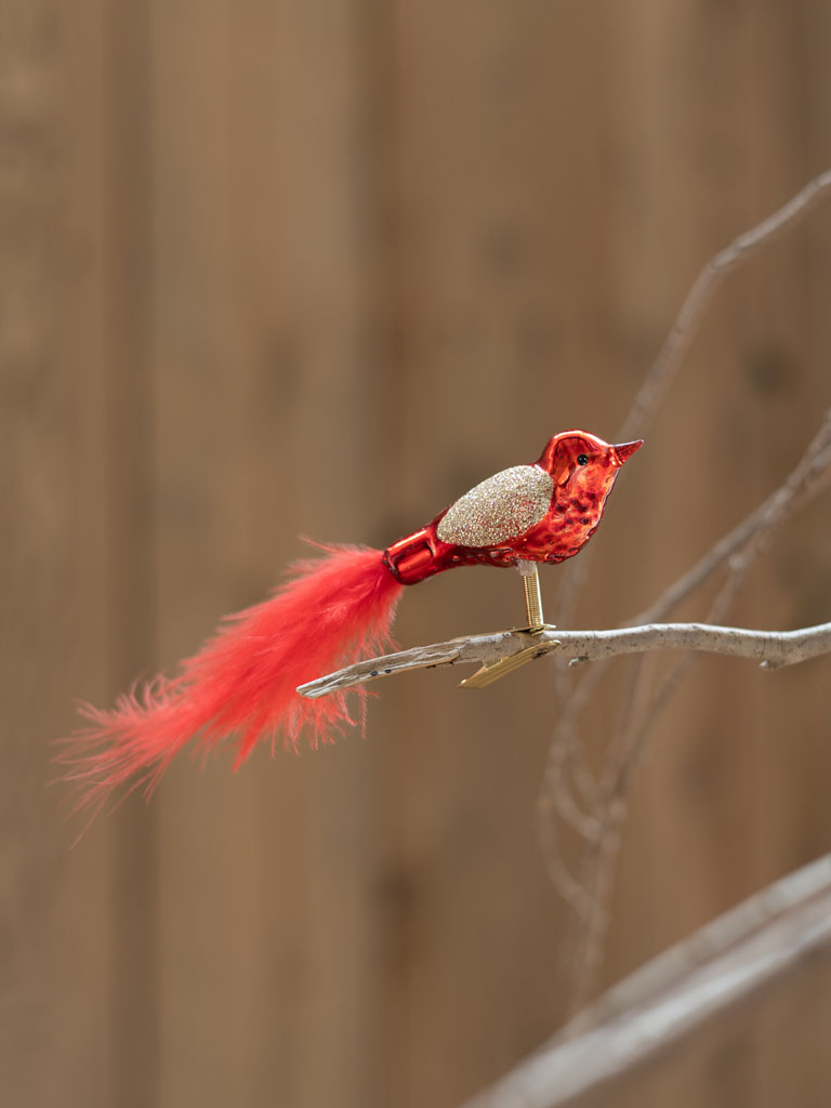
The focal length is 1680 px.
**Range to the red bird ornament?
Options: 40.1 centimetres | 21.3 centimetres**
40.1 centimetres

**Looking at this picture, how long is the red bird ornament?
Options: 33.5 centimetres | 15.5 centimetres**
15.5 centimetres

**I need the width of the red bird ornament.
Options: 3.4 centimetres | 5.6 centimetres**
3.4 centimetres

